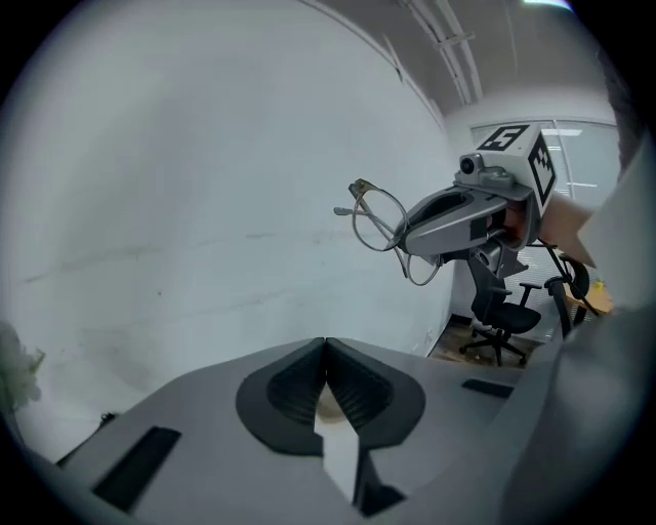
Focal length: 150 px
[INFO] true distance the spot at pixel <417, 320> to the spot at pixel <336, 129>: 89.8 cm
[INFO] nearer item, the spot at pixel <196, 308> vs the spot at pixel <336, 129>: the spot at pixel <196, 308>
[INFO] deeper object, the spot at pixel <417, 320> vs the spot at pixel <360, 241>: the spot at pixel <417, 320>
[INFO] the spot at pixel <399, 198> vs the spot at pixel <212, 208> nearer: the spot at pixel <212, 208>
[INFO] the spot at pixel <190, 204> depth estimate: 17.3 cm
